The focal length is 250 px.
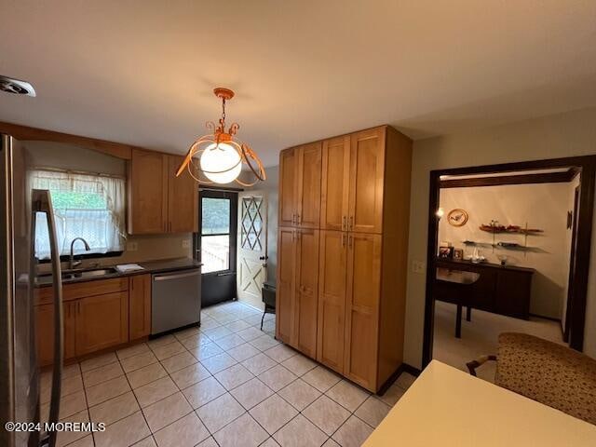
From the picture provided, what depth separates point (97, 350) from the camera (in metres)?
2.70

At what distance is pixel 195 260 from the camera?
13.0 feet

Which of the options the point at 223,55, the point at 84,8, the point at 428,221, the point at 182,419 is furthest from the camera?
the point at 428,221

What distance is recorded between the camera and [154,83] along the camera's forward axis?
1578 millimetres

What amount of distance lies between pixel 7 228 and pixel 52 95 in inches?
73.6

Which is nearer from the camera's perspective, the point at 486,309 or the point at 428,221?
the point at 428,221

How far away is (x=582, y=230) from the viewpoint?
5.90ft

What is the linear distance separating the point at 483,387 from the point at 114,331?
3396mm

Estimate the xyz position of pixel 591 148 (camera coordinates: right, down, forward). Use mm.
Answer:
(2082, -531, 1762)

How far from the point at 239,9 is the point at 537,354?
2265 mm

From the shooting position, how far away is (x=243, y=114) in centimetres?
203

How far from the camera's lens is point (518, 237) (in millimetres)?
4418

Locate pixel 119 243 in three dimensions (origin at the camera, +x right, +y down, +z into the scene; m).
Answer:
(-2.31, 0.26, 3.22)

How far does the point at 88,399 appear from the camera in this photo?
2.09 metres

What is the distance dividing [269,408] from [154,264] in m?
2.39

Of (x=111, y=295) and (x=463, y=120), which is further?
(x=111, y=295)

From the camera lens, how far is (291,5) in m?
0.97

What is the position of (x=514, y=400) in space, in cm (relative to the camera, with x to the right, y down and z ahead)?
(104, 85, 119)

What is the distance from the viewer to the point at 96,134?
2684 mm

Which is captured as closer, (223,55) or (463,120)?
(223,55)

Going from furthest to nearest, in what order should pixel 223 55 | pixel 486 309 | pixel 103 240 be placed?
pixel 486 309 > pixel 103 240 > pixel 223 55

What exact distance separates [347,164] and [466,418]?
1.93m

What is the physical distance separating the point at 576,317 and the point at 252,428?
2.52 metres
